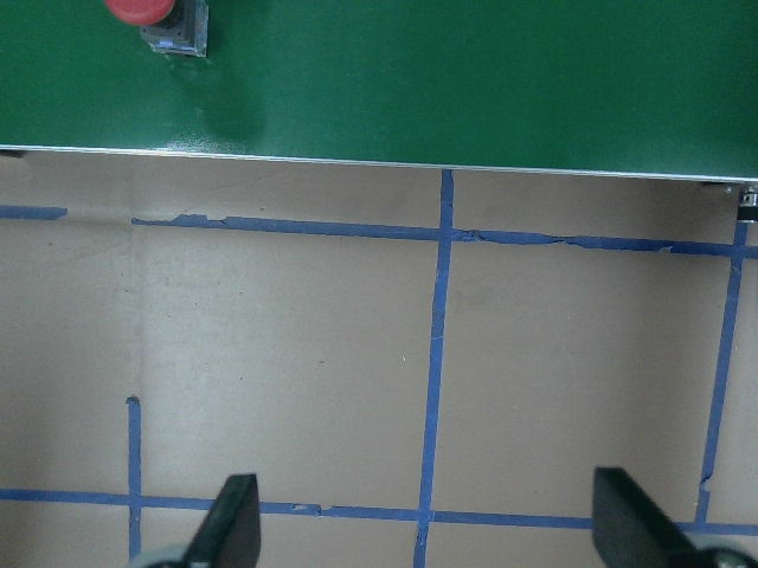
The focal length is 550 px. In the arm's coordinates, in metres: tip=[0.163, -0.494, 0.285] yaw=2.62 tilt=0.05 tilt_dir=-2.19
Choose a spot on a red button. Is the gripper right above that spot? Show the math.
Red button: pixel (143, 17)
Spot straight below the gripper: (395, 334)
Offset right in the image ≈ -0.132 m
Offset up in the image ≈ 0.196 m
Image right, in the arm's axes = (cos(yaw), sin(yaw)) = (cos(2.62), sin(2.62)) = (-0.867, 0.498)
Image up, in the arm's axes = (-sin(yaw), cos(yaw)) = (-0.498, -0.867)
Move = offset right * image right + offset up * image up = -0.132 * (-0.867, 0.498) + 0.196 * (-0.498, -0.867) = (0.017, -0.236) m
Target = tip + move = (0.163, -0.494) + (0.017, -0.236) = (0.180, -0.730) m
Length of the move = sqrt(0.017^2 + (-0.236)^2) = 0.237 m
Lined up (within 0.02 m)? 0.237 >= 0.02, so no
